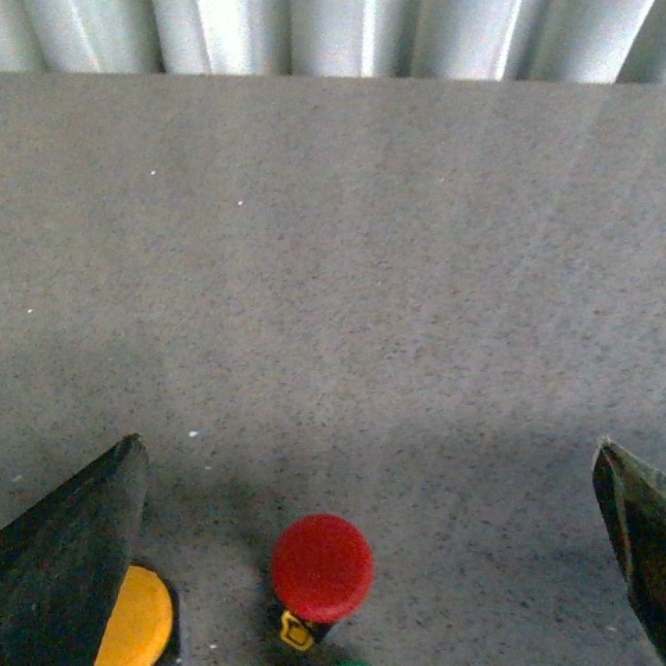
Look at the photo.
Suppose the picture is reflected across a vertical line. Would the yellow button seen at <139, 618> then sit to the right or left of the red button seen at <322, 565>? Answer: right
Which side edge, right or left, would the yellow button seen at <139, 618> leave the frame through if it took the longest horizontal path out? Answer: right
